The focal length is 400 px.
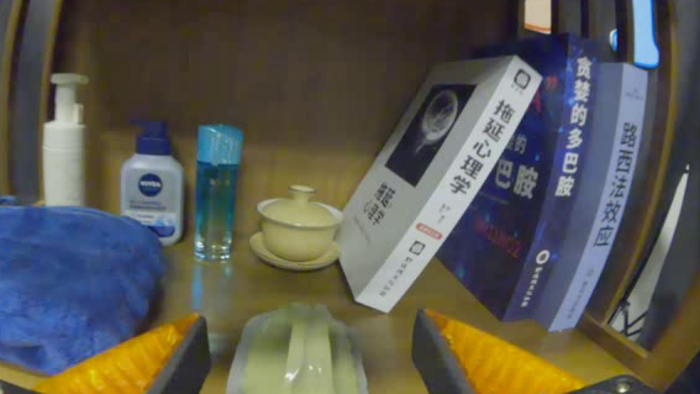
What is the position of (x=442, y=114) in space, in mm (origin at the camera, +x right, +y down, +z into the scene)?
(82, -82, 343)

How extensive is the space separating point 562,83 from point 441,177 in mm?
125

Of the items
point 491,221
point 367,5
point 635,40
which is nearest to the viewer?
point 635,40

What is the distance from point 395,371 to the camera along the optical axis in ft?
0.80

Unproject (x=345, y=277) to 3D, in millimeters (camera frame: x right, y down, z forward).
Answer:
(-3, 81, 347)

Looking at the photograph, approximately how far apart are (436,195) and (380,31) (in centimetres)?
24.5

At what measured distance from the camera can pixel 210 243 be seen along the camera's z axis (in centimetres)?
36.9

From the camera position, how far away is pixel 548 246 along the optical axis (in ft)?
0.97

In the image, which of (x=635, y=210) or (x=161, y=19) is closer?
(x=635, y=210)

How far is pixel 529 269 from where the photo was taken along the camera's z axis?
0.30m

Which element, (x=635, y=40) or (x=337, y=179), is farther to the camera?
(x=337, y=179)

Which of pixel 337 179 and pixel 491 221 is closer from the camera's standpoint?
pixel 491 221

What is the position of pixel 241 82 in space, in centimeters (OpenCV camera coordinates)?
(-11.5, -14.0, 40.4)

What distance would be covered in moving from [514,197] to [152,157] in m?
0.33

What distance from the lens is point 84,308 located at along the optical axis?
0.553 ft

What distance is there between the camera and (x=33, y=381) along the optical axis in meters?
0.15

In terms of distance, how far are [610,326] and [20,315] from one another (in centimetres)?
40.6

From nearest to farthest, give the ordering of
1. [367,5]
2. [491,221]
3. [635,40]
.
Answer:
[635,40]
[491,221]
[367,5]

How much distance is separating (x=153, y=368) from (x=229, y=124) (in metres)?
0.35

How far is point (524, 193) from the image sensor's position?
30.8cm

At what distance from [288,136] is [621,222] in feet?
1.13

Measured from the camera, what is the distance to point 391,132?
45.3 cm

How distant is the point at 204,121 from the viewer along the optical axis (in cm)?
40.8
